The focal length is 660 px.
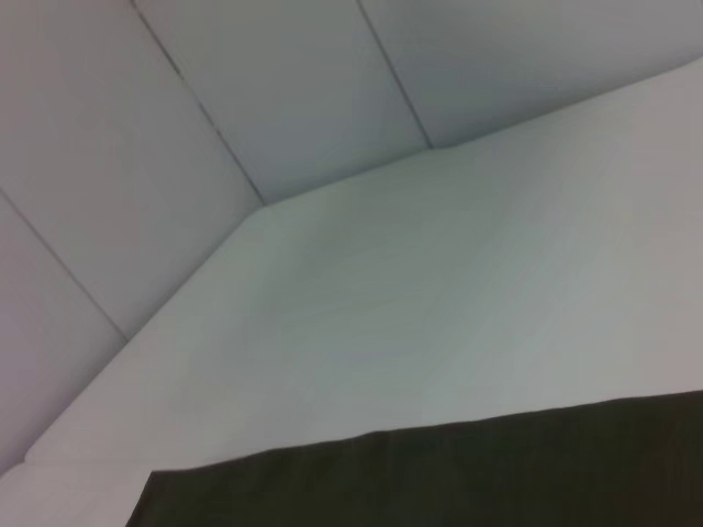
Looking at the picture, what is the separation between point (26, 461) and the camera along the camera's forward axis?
82.3 cm

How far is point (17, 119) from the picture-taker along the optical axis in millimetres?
927

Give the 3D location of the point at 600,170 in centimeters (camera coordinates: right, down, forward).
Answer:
(25.2, -9.8, 69.6)

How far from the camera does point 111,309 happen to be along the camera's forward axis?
1003 millimetres

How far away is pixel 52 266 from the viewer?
94.1 centimetres

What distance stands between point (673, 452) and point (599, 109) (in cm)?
56.5

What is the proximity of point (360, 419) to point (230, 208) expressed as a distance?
74.0cm

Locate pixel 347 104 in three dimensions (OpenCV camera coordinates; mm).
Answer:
(-16, -251, 1041)

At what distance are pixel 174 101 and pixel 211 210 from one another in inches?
7.57

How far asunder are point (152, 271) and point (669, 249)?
78.6 centimetres

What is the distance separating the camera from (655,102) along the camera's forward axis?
2.518 ft

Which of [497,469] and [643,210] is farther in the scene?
[643,210]

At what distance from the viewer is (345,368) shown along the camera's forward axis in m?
0.62

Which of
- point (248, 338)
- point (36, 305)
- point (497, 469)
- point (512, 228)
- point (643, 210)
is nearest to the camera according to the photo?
point (497, 469)

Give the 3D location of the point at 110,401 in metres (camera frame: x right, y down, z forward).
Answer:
(-0.313, 0.172, 0.848)

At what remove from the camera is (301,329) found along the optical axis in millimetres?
737

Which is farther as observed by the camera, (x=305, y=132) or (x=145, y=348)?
(x=305, y=132)

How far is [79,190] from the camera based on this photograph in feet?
3.23

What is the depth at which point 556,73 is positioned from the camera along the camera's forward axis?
87.7cm

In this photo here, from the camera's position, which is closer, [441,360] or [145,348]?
[441,360]

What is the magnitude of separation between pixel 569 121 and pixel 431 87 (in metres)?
0.21

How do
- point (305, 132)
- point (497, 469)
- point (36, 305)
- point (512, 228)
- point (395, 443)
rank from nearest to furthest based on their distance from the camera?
point (497, 469) < point (395, 443) < point (512, 228) < point (36, 305) < point (305, 132)

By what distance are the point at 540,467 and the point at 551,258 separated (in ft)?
0.79
